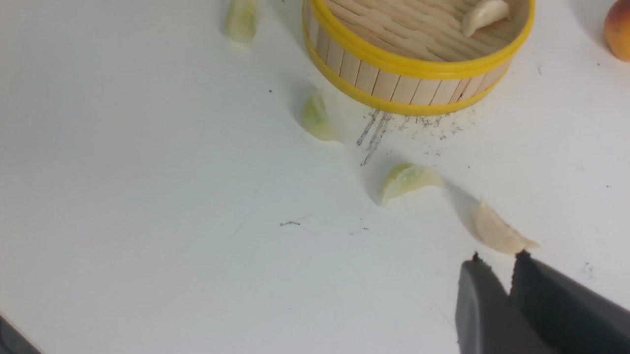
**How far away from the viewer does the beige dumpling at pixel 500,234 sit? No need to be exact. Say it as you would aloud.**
Thirty-seven centimetres.

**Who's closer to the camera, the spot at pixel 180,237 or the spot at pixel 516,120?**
The spot at pixel 180,237.

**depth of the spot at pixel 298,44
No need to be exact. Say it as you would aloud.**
Forty-seven centimetres.

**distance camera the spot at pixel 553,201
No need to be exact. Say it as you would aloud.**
Forty-one centimetres.

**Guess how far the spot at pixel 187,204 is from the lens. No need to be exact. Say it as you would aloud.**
Thirty-seven centimetres.

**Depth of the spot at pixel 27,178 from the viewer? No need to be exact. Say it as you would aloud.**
Thirty-seven centimetres.

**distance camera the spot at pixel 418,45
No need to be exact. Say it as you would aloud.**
Forty-three centimetres.

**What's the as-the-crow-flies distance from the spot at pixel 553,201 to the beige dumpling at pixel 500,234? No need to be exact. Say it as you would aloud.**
Seven centimetres.

